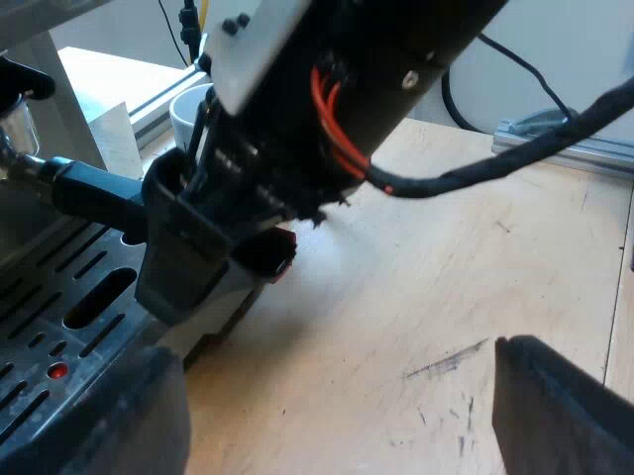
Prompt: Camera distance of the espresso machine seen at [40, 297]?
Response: 0.369 m

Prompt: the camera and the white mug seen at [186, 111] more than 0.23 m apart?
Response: yes

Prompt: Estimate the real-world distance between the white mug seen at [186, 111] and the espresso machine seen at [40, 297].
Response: 0.204 m

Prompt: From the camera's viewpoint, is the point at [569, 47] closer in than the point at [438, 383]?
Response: no

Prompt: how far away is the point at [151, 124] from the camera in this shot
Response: 0.624 m

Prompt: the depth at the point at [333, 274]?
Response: 0.469 m

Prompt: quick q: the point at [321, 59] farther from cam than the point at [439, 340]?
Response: no

